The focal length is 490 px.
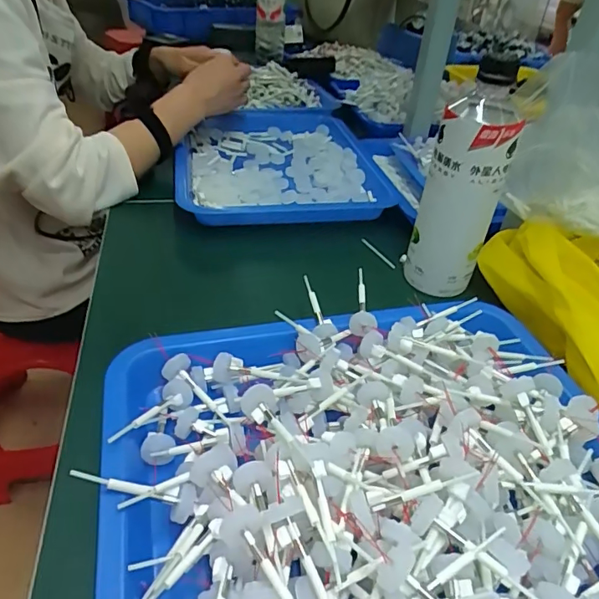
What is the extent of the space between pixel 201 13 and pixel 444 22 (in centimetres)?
71.0

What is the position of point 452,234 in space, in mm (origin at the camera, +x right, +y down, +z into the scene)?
(142, -60, 455)

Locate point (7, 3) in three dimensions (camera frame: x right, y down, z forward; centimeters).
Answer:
(-28.2, -28.7, 48.0)

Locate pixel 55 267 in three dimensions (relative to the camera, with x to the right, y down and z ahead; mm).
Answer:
(-366, -49, 748)

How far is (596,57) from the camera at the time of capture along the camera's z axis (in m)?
0.419

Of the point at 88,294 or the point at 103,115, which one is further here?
the point at 103,115

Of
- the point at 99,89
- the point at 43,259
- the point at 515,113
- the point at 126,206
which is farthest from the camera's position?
the point at 99,89

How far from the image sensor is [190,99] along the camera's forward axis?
2.068 ft

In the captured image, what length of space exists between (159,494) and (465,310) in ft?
0.897

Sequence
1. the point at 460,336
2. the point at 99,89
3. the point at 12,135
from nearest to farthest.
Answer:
the point at 460,336, the point at 12,135, the point at 99,89

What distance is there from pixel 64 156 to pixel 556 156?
0.491m

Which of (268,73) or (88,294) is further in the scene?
(268,73)

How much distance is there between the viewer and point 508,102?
1.376ft

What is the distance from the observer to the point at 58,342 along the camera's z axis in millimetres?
842

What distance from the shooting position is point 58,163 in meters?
0.529

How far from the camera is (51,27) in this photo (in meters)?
0.630

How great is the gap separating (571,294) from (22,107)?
526mm

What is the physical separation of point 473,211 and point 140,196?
37.7 centimetres

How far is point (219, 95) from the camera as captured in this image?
685 millimetres

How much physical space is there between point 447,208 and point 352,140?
1.259 feet

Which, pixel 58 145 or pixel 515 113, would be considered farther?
pixel 58 145

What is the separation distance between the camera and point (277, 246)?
556 millimetres

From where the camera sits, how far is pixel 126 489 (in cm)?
27.4
